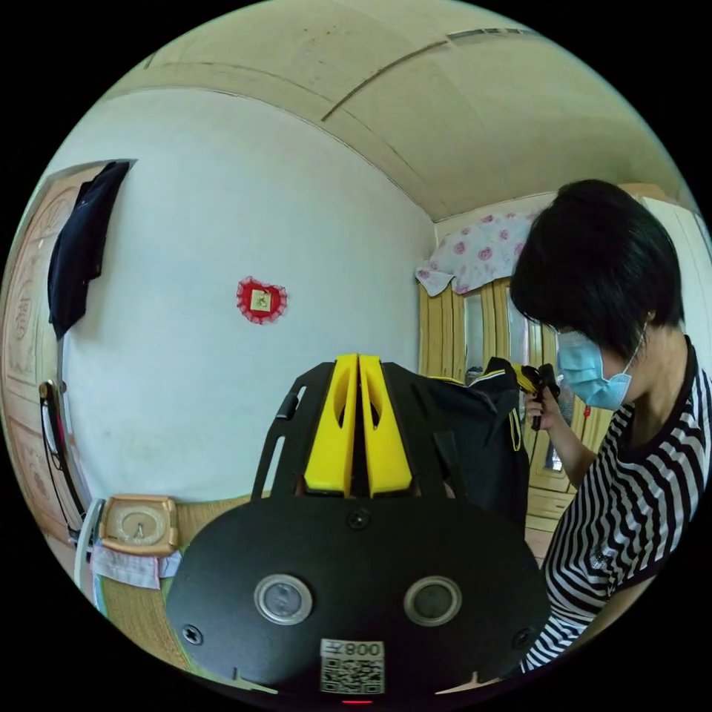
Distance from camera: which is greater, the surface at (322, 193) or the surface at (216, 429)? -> It's the surface at (322, 193).
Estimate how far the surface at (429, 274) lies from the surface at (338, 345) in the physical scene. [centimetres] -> I'd say 104.4 cm.
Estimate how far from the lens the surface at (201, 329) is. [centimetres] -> 75.4 cm, roughly.
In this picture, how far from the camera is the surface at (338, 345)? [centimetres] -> Around 129.1 cm.
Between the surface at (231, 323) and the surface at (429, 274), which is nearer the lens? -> The surface at (231, 323) is closer.
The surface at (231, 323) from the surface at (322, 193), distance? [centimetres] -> Estimated: 101.9 cm.
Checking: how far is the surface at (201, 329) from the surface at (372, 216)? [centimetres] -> About 142.6 cm apart.
